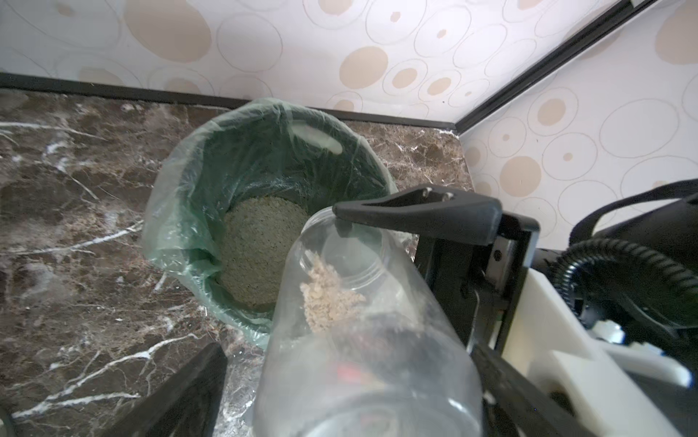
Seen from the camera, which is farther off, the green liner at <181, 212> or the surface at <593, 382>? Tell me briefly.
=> The green liner at <181, 212>, it's more distant.
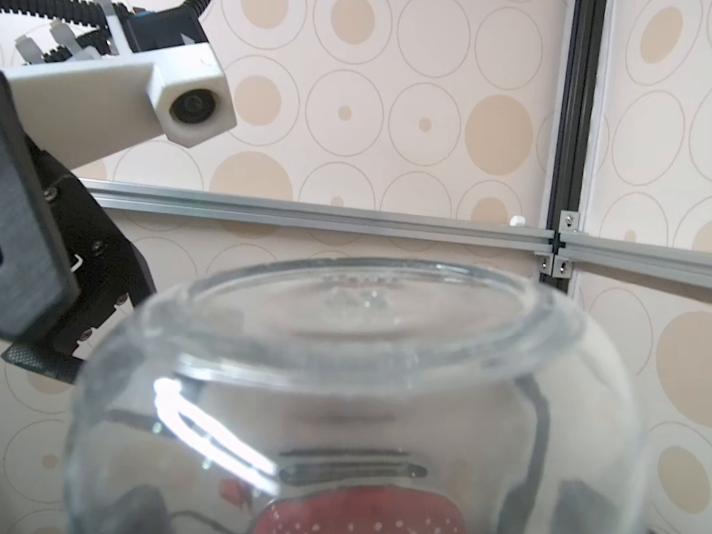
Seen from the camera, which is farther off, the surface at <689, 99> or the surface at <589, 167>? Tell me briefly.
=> The surface at <589, 167>, it's more distant.
